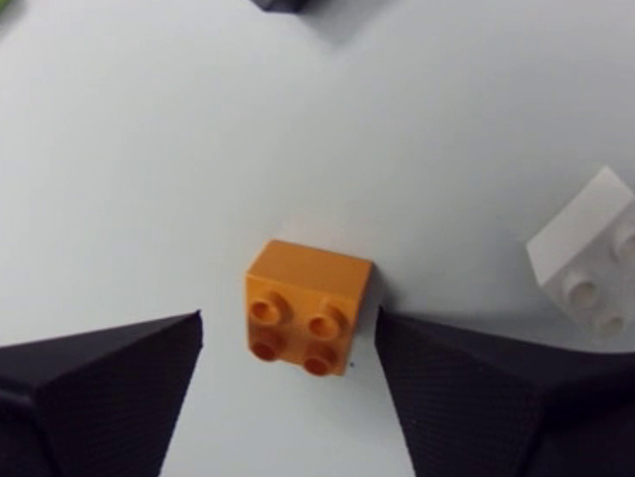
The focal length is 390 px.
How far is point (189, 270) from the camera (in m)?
0.14
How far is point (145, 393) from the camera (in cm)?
7.8
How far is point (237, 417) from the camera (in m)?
0.18
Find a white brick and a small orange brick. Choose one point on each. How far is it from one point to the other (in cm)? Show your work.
White brick: pixel (606, 256), depth ≈ 6.4 cm
Small orange brick: pixel (308, 304), depth ≈ 9.9 cm
Gap across the image ≈ 6.7 cm
Depth gap = 9.9 − 6.4 = 3.5 cm
Distance = √(gap across the image² + depth gap²) = √(6.7² + 3.5²) = 7.6 cm
